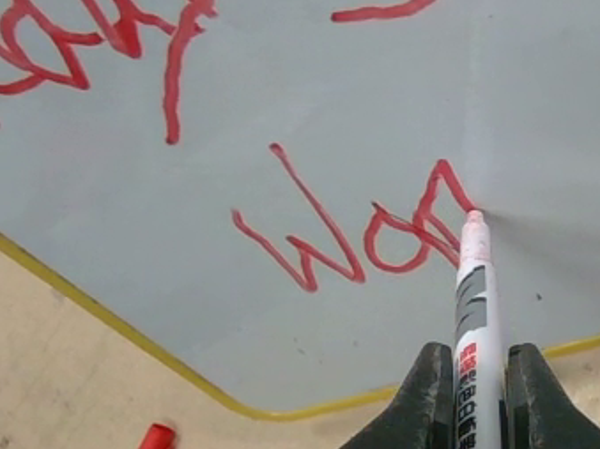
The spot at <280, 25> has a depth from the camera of 0.18 m.
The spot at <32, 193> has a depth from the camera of 0.24 m.
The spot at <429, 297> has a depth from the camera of 0.24 m.
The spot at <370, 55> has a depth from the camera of 0.18 m.
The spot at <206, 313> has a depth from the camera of 0.27 m.
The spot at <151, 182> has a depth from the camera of 0.22 m.
